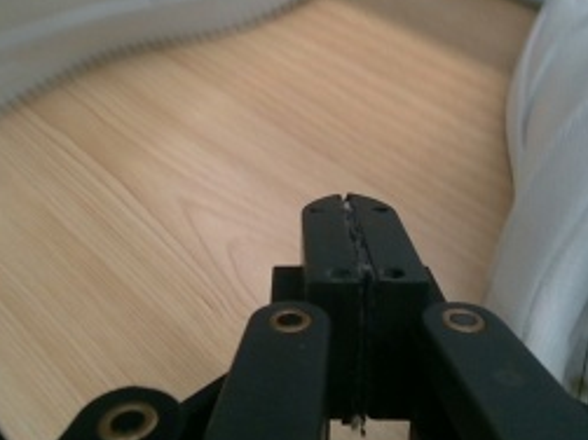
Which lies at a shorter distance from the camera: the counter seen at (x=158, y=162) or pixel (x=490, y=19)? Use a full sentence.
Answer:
Of the counter seen at (x=158, y=162) and pixel (x=490, y=19), the one in front from the camera's view is the counter seen at (x=158, y=162).
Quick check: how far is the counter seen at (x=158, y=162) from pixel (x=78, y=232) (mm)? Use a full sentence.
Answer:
The estimated distance from pixel (x=78, y=232) to the counter seen at (x=158, y=162) is 45 mm.
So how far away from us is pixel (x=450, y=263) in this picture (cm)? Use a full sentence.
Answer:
The camera sees pixel (x=450, y=263) at a depth of 19 cm.
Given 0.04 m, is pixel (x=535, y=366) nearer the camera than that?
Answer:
No
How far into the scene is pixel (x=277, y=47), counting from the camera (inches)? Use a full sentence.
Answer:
Seen from the camera, pixel (x=277, y=47) lies at a depth of 10 in.
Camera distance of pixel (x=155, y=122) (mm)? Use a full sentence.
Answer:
From the lens, pixel (x=155, y=122) is about 239 mm away.
